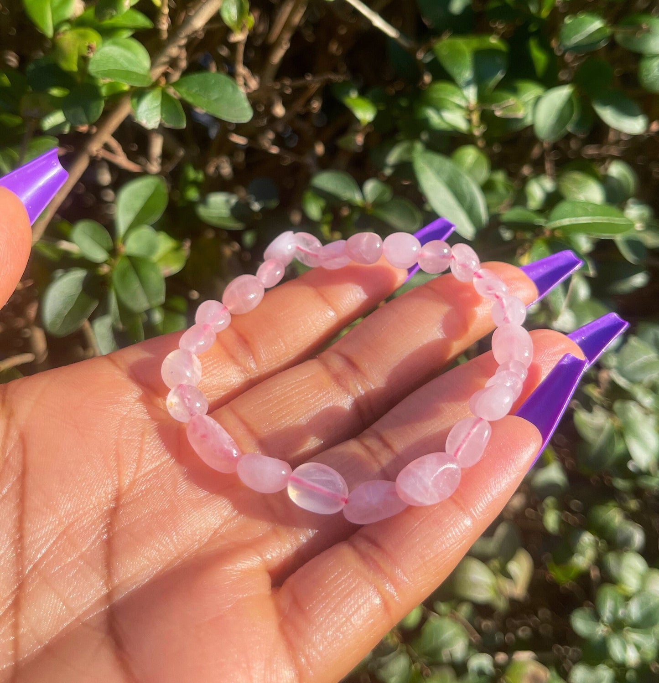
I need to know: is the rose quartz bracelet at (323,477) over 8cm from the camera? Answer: Yep.
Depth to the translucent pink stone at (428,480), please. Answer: 16.0cm.
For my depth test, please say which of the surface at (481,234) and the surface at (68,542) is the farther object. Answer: The surface at (481,234).
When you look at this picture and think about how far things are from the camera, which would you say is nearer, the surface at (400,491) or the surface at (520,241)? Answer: The surface at (400,491).
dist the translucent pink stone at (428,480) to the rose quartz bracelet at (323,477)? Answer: 2.0cm.
